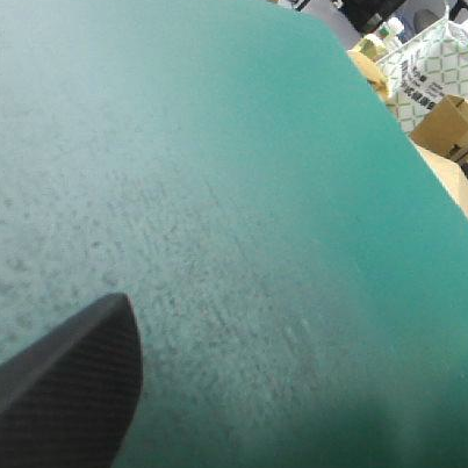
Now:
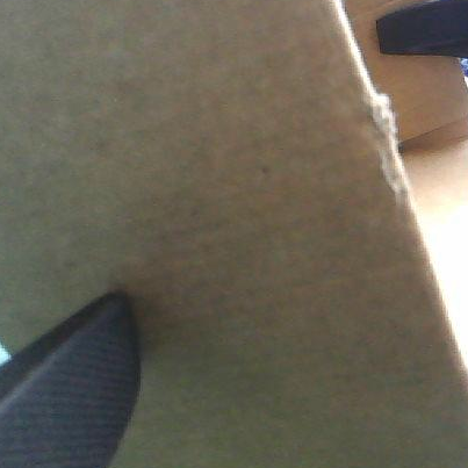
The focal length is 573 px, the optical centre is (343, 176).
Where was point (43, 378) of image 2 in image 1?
on the gripper
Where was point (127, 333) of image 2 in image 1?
on the gripper
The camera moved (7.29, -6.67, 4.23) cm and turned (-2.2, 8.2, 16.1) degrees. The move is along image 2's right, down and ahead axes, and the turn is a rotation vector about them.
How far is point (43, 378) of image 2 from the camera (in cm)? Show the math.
In image 1: it moves with the camera, so can't triangulate
Depth by eye: about 8.6 cm
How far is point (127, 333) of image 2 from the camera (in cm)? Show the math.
In image 1: it moves with the camera, so can't triangulate
Depth by eye: about 11.3 cm
